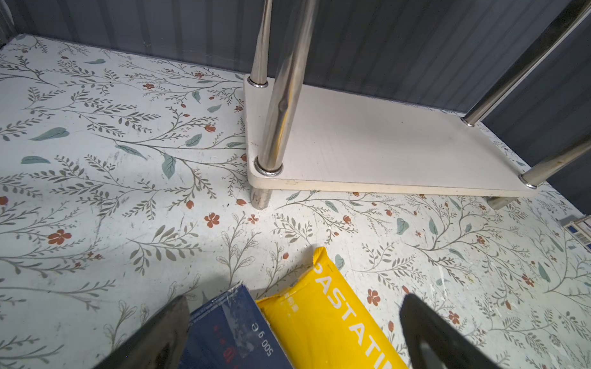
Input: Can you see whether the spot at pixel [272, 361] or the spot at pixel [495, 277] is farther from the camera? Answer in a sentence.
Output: That's the spot at pixel [495, 277].
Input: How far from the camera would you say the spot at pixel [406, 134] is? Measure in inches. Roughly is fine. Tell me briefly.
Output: Estimated at 14 inches.
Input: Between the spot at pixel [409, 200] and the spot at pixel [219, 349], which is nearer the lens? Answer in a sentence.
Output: That's the spot at pixel [219, 349].
